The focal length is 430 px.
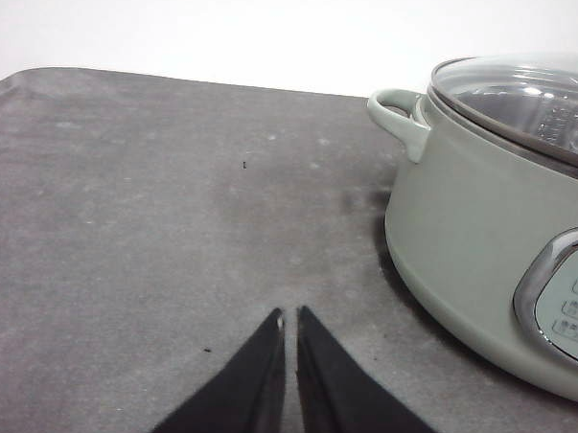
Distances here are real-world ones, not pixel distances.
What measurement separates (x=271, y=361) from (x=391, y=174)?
419mm

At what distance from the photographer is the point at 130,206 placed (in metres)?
0.381

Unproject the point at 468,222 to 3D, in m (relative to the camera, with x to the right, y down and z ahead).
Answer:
(0.098, 0.003, 0.236)

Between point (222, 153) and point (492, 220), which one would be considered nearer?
point (492, 220)

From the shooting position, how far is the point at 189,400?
7.9 cm

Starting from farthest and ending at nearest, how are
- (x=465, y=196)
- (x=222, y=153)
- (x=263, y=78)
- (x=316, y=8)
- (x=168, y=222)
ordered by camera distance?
(x=263, y=78), (x=316, y=8), (x=222, y=153), (x=168, y=222), (x=465, y=196)

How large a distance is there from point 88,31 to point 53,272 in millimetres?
498

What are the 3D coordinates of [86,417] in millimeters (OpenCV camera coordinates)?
(-100, 100, 219)

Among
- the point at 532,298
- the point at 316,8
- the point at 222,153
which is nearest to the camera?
the point at 532,298

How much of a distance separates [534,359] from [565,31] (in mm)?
664

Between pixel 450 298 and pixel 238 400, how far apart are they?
0.207 meters

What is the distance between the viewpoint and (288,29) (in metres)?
0.671

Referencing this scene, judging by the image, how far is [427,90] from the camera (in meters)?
0.286

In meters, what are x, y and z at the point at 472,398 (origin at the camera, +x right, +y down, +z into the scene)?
(0.105, 0.104, 0.249)

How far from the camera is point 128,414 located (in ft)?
0.730

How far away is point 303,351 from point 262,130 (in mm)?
480

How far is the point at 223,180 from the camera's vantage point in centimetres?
43.8

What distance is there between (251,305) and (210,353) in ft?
0.156

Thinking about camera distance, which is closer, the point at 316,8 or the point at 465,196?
the point at 465,196

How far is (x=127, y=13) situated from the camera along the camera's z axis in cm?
65.0

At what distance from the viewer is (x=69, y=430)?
0.213m

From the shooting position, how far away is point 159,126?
1.753 ft

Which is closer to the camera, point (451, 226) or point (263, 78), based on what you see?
point (451, 226)
